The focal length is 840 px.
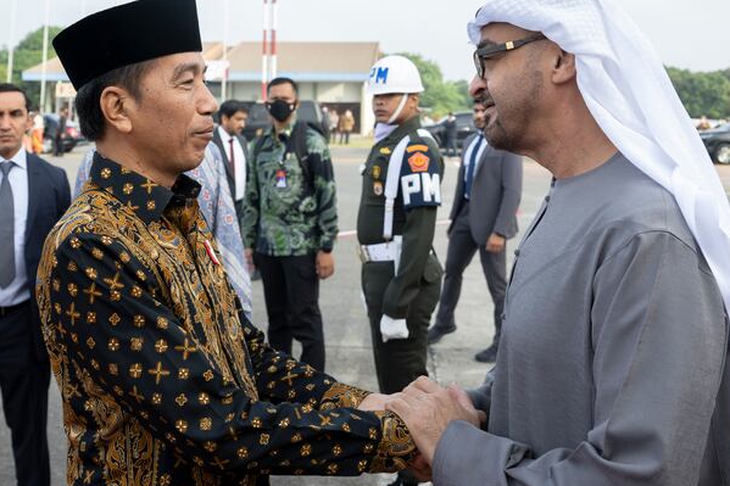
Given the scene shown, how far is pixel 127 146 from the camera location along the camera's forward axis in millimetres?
1903

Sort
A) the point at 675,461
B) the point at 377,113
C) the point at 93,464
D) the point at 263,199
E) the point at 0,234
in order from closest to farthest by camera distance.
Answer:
the point at 675,461 < the point at 93,464 < the point at 0,234 < the point at 377,113 < the point at 263,199

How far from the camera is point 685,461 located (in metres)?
1.44

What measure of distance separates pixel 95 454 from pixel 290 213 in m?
3.97

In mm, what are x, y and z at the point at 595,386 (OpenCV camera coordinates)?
(421, 263, 1548)

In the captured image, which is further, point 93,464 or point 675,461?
point 93,464

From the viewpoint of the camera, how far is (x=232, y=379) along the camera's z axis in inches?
73.1

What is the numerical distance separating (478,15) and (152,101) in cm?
74

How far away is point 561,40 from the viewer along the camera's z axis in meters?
1.70

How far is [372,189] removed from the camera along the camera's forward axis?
14.7 feet

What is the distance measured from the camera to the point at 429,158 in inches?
170

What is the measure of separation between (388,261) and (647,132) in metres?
2.80

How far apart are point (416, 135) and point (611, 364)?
121 inches

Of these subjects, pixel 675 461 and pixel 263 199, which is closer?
pixel 675 461

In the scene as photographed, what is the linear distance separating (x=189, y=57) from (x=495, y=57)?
683 millimetres

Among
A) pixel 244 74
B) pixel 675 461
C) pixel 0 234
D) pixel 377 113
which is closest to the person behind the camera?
pixel 675 461

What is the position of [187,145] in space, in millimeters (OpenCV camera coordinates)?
(-404, -221, 1915)

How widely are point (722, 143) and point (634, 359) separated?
30786 millimetres

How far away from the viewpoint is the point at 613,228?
5.07ft

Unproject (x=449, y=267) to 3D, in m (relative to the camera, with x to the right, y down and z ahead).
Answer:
(0.73, 0.21, 7.37)

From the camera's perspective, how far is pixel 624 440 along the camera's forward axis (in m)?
1.42

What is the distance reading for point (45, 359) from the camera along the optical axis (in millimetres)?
3788

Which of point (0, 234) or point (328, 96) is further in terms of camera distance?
point (328, 96)
